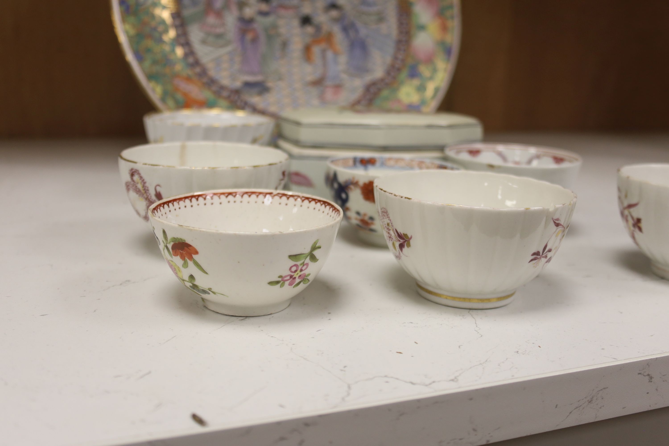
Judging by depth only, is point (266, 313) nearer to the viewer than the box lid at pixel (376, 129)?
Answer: yes
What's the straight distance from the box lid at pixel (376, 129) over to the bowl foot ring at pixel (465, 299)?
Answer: 6.6 inches
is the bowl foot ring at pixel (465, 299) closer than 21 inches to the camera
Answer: yes
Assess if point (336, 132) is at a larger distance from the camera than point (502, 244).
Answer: yes
